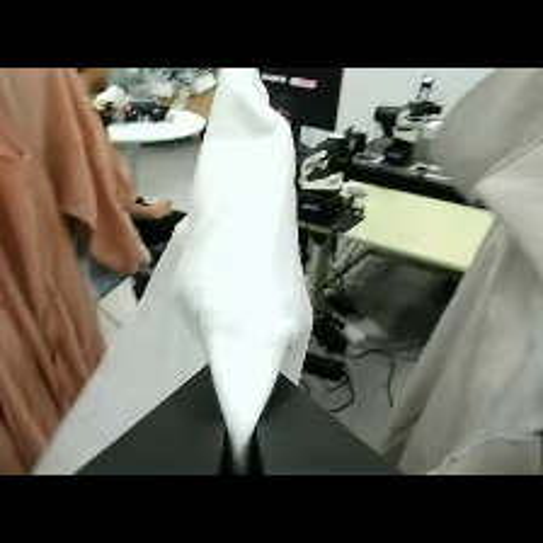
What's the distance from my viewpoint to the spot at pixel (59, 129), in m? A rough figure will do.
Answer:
0.88 meters.
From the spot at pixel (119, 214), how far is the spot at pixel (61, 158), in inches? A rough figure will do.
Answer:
5 inches.
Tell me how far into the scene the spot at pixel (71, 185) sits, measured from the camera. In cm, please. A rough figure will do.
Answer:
89 centimeters.
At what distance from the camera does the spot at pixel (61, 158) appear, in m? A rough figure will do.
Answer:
0.89 meters.
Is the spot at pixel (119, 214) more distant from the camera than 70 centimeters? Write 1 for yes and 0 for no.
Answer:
1
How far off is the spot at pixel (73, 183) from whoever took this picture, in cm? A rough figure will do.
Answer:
89 centimeters.
